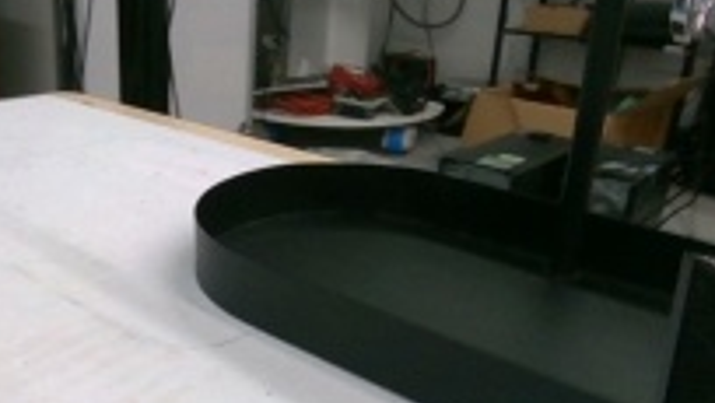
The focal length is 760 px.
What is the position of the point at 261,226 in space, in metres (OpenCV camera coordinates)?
(-0.052, 0.013, 0.405)

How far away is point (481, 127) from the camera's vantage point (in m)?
2.696

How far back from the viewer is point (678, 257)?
1.200ft

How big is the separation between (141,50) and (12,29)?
3.098ft

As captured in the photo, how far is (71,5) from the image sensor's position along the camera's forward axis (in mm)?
1963

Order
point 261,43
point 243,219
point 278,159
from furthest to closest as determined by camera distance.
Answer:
1. point 261,43
2. point 278,159
3. point 243,219

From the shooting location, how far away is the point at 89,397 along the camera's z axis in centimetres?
24.5

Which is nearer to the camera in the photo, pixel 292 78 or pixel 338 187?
pixel 338 187

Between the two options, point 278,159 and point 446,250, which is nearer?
point 446,250

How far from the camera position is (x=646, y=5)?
2958mm

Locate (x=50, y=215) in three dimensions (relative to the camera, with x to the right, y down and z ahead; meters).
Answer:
(-0.171, 0.007, 0.405)

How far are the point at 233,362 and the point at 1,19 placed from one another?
2187 mm

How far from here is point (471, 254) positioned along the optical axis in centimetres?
40.2

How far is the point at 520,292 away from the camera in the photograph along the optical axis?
362 millimetres

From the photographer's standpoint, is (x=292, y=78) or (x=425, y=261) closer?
(x=425, y=261)

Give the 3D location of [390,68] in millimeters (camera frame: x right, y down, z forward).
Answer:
(124, -566, 3397)

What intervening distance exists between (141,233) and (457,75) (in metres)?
3.336

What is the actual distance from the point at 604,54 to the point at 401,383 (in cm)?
16.9

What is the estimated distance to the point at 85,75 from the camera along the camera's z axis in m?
1.984

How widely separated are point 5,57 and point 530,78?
1843 mm

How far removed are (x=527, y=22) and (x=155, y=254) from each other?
306.2cm

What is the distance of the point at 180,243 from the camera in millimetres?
382

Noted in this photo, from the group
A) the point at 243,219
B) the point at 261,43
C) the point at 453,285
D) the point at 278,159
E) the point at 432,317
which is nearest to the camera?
the point at 432,317
